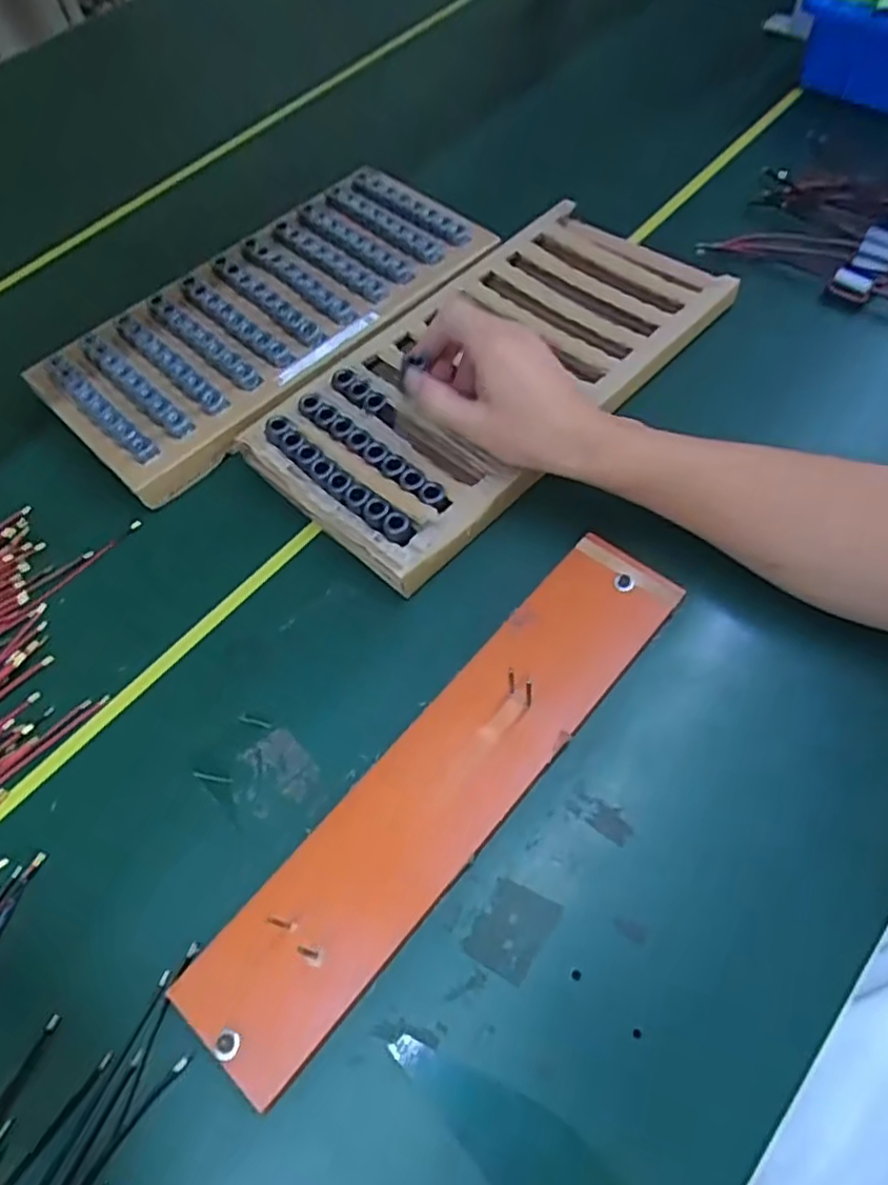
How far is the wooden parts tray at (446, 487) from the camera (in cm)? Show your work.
Endpoints: (318, 524), (630, 239)
Actual size: about 31.1 cm
Size in pixels = sqrt((630 - 318)^2 + (524 - 239)^2) = 423 px
Focal length: about 720 px
Distance = focal length * actual size / size in pixels = 720 * 31.1 / 423 = 52.9 cm
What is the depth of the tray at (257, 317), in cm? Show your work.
Endpoints: (90, 450), (421, 192)
Actual size: about 33.7 cm
Size in pixels = sqrt((421 - 90)^2 + (450 - 192)^2) = 420 px
Distance = focal length * actual size / size in pixels = 720 * 33.7 / 420 = 57.8 cm
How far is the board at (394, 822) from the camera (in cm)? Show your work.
Endpoints: (631, 555), (211, 1056)
Actual size: about 35.5 cm
Size in pixels = sqrt((631 - 211)^2 + (1056 - 555)^2) = 654 px
Distance = focal length * actual size / size in pixels = 720 * 35.5 / 654 = 39.1 cm
